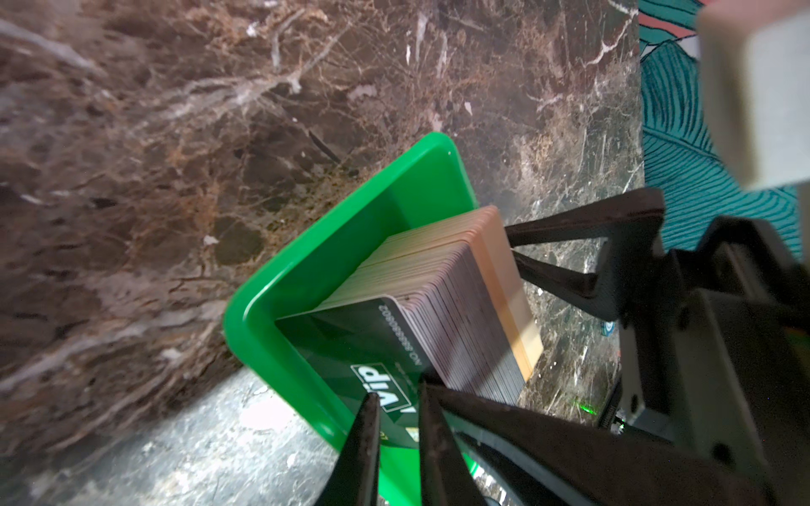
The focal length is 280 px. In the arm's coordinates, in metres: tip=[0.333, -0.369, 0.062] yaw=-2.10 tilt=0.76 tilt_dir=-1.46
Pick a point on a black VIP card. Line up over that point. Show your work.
Black VIP card: at (350, 346)
Spot straight below the gripper: (366, 386)
Gap right in the picture ≈ -0.006 m
Gap up in the picture ≈ 0.017 m
Picture right, in the arm's axes = (cos(yaw), sin(yaw)) = (cos(-2.10), sin(-2.10)) = (-0.505, -0.863)
Picture up, in the arm's axes = (-sin(yaw), cos(yaw)) = (0.863, -0.505)
Move = gap right × picture right + gap up × picture up = -0.006 × (-0.505, -0.863) + 0.017 × (0.863, -0.505) = (0.018, -0.003) m
Goal = tip + move = (0.333, -0.369) + (0.018, -0.003) = (0.351, -0.372) m
Distance to move = √(0.018² + (-0.003)²) = 0.018 m
Already lined up (within 0.02 m)? 0.018 < 0.02, so yes
